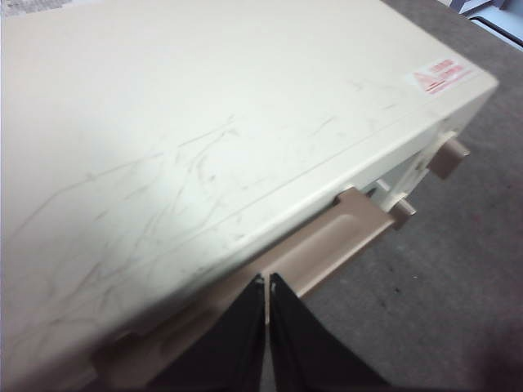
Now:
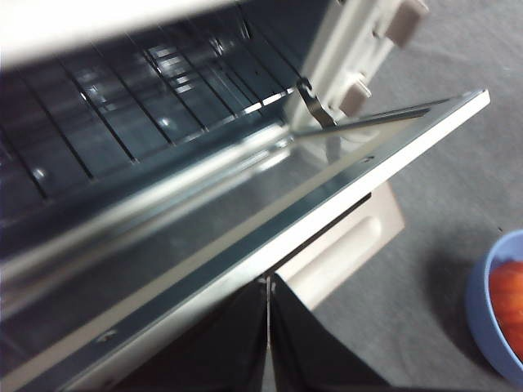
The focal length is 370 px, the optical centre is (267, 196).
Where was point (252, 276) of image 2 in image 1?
moved
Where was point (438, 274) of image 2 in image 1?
[496, 381]
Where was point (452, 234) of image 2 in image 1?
[505, 335]
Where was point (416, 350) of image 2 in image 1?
out of view
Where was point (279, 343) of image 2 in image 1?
on the gripper
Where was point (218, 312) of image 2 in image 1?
on the gripper
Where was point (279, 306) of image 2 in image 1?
on the gripper
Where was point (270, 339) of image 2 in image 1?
on the gripper
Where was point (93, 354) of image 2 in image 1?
on the gripper
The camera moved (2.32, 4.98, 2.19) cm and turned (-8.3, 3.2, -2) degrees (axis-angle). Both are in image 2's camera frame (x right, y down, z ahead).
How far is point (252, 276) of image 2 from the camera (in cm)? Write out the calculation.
Match in image 1: it moved, so can't triangulate
Estimated depth ≈ 11.1 cm
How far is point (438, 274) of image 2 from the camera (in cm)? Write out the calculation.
Match in image 1: (496, 381)
Lens distortion: small
With the camera's turn undone = (496, 381) rotated by (8.3, -3.2, 2) degrees = (451, 320)
Disparity in y = 320 − 274 = 46 px
Pixels from centre = 320 − 196 = 124 px
Depth = (focal length × move down − pixels from centre × move ahead) ÷ disparity = (370 × 4.98 − 124 × 2.19) ÷ 46 = (1842.6 − 271.56) ÷ 46 = 1571.04 ÷ 46 = 34.2 cm
